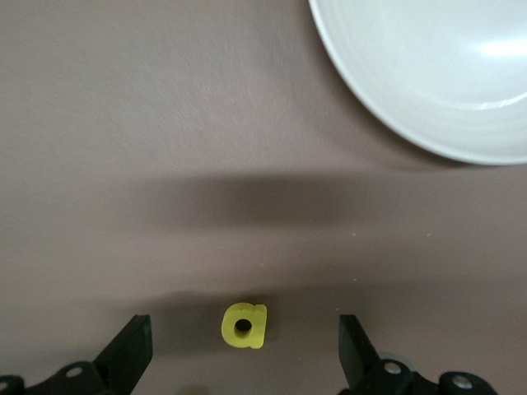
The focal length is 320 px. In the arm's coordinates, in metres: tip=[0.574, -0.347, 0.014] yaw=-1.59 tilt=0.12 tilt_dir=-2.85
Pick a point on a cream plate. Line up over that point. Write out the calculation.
Cream plate: at (438, 67)
Spot straight below the gripper: (247, 296)
Error right in the picture ≈ 0.105 m
Error up in the picture ≈ 0.128 m
Picture right, in the arm's axes = (cos(yaw), sin(yaw)) = (cos(-1.59), sin(-1.59)) = (-0.019, -1.000)
Picture up, in the arm's axes = (-sin(yaw), cos(yaw)) = (1.000, -0.019)
Move = error right × picture right + error up × picture up = 0.105 × (-0.019, -1.000) + 0.128 × (1.000, -0.019) = (0.126, -0.107) m
Target = tip + move = (0.574, -0.347) + (0.126, -0.107) = (0.700, -0.454) m
Distance to move = √(0.126² + (-0.107)²) = 0.165 m
Lined up to begin with (within 0.02 m)? 0.165 ≥ 0.02, so no
